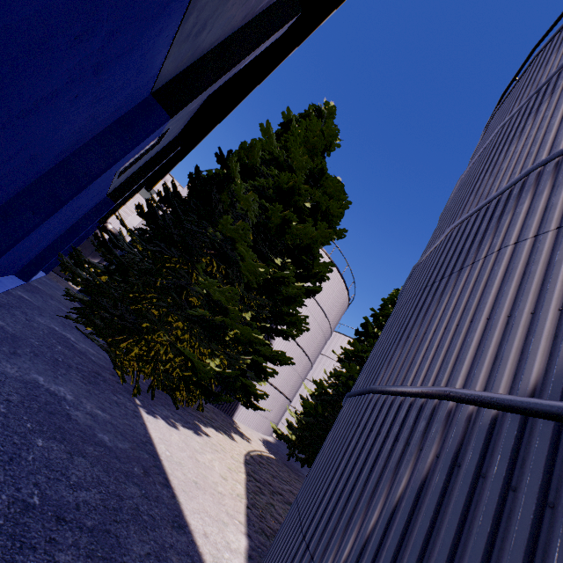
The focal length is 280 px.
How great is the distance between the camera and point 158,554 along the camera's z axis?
9.89ft

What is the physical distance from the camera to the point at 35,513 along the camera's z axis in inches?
98.5

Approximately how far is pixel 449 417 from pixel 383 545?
1042 millimetres

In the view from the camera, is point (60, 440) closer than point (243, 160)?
Yes

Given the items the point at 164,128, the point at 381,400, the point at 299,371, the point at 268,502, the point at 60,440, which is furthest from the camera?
the point at 299,371

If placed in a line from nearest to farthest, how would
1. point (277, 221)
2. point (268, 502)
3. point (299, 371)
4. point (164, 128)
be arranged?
point (164, 128) → point (268, 502) → point (277, 221) → point (299, 371)

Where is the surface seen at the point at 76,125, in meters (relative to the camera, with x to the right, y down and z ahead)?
(-2.85, -2.17, 3.92)

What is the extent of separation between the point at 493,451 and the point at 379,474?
3.66 feet

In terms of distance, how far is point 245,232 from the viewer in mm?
8242

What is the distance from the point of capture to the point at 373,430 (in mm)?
3135

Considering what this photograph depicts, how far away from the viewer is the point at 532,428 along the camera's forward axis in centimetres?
171

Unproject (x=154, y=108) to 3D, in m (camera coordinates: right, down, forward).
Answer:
(-2.43, -3.30, 5.38)

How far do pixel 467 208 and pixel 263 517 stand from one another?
714 centimetres

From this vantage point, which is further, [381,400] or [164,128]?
[164,128]

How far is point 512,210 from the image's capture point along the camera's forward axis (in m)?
3.34

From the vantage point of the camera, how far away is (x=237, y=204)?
8688mm

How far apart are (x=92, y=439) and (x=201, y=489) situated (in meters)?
2.17

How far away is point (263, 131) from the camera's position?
36.8 feet

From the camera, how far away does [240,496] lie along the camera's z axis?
606 centimetres

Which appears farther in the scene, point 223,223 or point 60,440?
point 223,223

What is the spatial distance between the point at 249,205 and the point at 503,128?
6.34 metres

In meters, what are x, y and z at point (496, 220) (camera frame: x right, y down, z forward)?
(2.71, -0.77, 3.55)

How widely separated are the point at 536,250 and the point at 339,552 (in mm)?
3212
